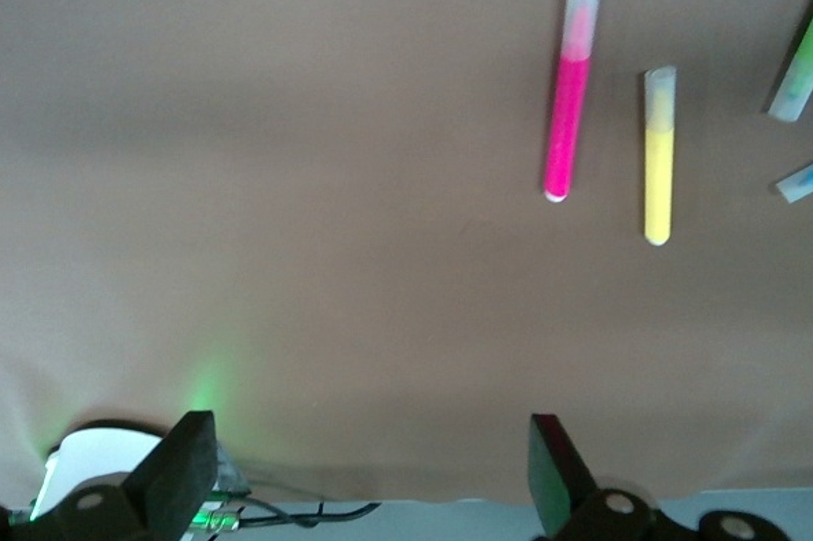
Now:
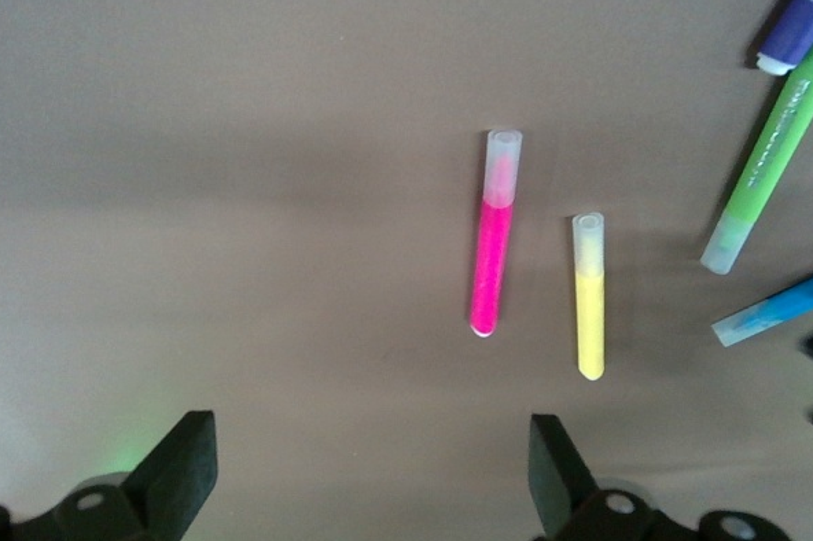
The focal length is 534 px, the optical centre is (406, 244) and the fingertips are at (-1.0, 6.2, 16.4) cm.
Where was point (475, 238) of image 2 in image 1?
[552, 97]
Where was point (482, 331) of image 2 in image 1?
[556, 195]
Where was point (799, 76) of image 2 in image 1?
out of view
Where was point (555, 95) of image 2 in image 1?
out of view
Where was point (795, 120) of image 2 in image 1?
out of view
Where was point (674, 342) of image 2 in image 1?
[741, 199]
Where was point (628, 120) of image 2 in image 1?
out of view
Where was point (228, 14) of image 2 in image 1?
out of view
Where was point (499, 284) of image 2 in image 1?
[573, 145]
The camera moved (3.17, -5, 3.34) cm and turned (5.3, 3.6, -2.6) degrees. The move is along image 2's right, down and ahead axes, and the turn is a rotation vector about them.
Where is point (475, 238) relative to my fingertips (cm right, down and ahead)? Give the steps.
Match in image 1: (552, 97)
Lens distortion: small
Corrected for the turn = (552, 97) rotated by (-5.3, -3.6, 2.6) degrees = (519, 156)
Disparity in y = 156 - 238 = -82 px
Pixels from centre = 156 - 244 = -88 px
Depth = (focal length * move down - pixels from centre * move ahead) / disparity = (534 * (-5) - (-88) * 3.34) / (-82) = (-2670 - (-293.92)) / (-82) = -2376.08 / (-82) = 29.0 cm
Right of the camera = (x - centre x) * depth / focal length = (475 - 406) * 29.0 / 534 = 3.7 cm
Down from the camera = (y - centre y) * depth / focal length = (238 - 244) * 29.0 / 534 = -0.3 cm
From the fingertips = (right, down, depth) - fingertips = (3.7, -0.3, 29.0) - (-1.0, 6.2, 16.4) = (4.7, -6.5, 12.6) cm
If I closed now, would that point be between the fingertips? no
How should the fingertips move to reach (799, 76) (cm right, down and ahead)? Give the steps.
Match in image 1: out of view, so can't triangulate
Depth by eye: about 22.4 cm
Right of the camera: about 16.7 cm
Down from the camera: about -7.2 cm
From the fingertips = (right, down, depth) - fingertips = (16.7, -7.2, 22.4) - (-1.0, 6.2, 16.4) = (17.7, -13.4, 6.0) cm
If I closed now, would that point be between the fingertips? no
